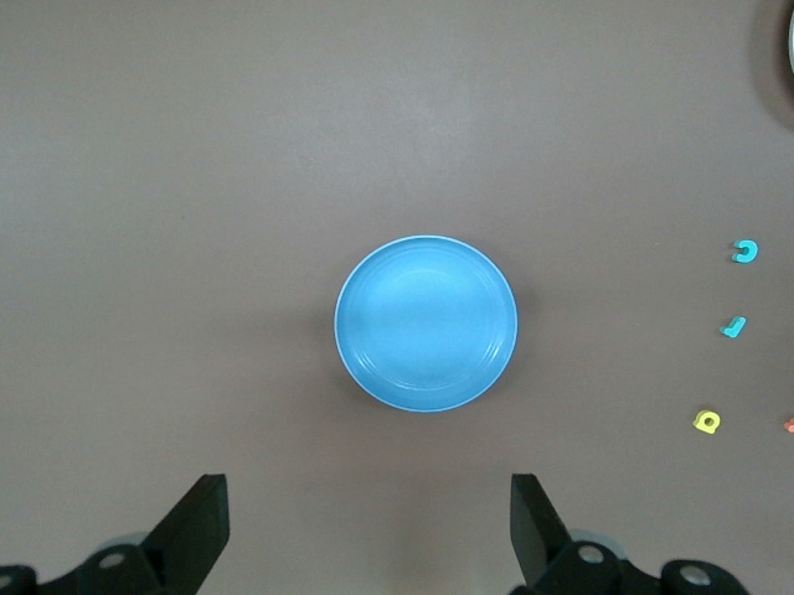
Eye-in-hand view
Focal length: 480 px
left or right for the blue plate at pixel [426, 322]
right

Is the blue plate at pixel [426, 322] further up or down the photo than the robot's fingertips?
up

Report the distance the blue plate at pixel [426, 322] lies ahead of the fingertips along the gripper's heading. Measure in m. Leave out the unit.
0.374

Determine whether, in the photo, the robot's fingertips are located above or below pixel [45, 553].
above

